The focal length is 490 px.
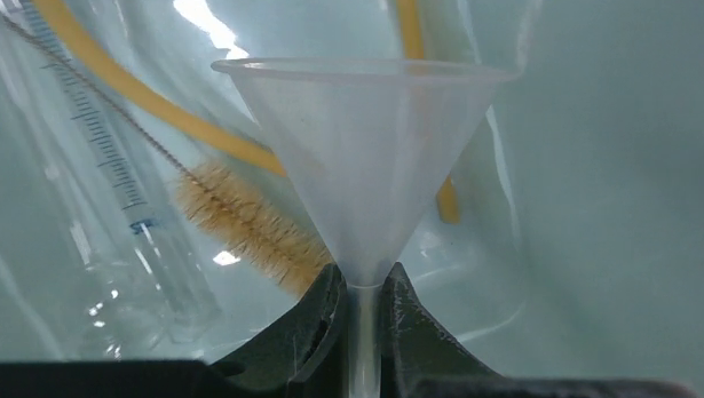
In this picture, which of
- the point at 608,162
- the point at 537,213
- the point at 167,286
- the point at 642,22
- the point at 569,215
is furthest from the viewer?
the point at 167,286

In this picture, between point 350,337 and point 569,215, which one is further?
point 569,215

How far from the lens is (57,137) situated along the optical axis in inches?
7.83

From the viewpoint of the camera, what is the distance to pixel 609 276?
5.41 inches

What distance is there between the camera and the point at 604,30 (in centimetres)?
10.2

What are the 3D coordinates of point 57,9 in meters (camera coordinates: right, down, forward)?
(-0.088, -0.057, 0.154)

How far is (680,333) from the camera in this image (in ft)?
0.364

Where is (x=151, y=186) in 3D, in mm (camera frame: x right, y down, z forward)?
(-81, -5, 208)

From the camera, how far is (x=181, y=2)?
0.631 ft

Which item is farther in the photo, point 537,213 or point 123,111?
point 123,111

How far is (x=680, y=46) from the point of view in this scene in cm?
8.2

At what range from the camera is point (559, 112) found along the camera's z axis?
0.440 feet

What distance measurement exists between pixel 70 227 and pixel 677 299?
21.4 cm

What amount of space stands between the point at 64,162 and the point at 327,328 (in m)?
0.159

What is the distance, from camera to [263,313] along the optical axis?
0.232 metres

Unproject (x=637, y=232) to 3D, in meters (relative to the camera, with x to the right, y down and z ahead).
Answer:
(0.071, 0.008, 0.116)

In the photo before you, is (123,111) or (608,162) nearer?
(608,162)

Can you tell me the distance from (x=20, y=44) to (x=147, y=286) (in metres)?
0.105

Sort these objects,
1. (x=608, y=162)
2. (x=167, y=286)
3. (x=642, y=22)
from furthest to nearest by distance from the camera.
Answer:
1. (x=167, y=286)
2. (x=608, y=162)
3. (x=642, y=22)

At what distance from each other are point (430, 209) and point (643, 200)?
0.123 metres

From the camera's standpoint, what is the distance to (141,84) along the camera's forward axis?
18.1cm

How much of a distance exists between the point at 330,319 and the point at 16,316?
145mm

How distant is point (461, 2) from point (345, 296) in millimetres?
120
